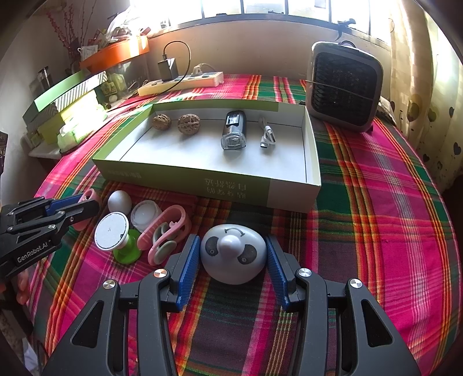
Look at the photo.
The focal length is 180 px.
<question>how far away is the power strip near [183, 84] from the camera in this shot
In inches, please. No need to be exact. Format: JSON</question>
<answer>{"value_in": 15}</answer>
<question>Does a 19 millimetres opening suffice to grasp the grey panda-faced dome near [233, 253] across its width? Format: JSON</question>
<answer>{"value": false}</answer>
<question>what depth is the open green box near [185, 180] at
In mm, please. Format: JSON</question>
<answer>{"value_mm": 147}</answer>
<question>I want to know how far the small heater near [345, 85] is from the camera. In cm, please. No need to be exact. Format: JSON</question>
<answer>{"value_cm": 17}</answer>
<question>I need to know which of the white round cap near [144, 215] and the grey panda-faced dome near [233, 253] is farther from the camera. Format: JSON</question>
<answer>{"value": "white round cap"}</answer>
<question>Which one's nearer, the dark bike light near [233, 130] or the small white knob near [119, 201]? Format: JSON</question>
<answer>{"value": "small white knob"}</answer>
